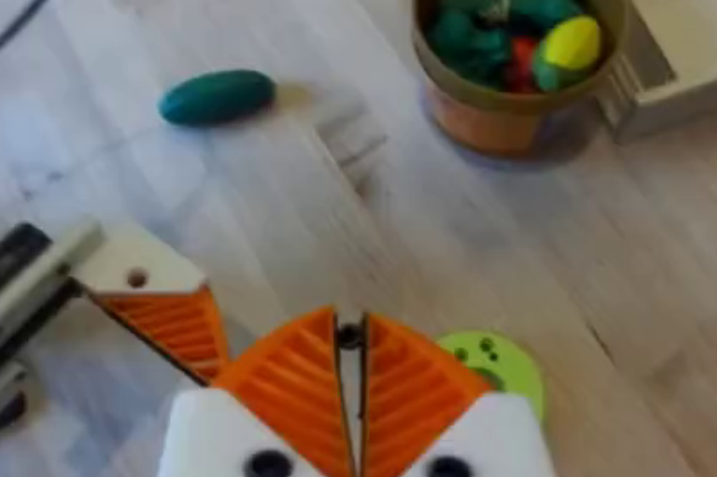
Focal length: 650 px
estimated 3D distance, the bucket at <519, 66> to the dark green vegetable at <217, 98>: 224mm
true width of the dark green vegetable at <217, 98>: 41mm
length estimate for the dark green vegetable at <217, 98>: 94mm
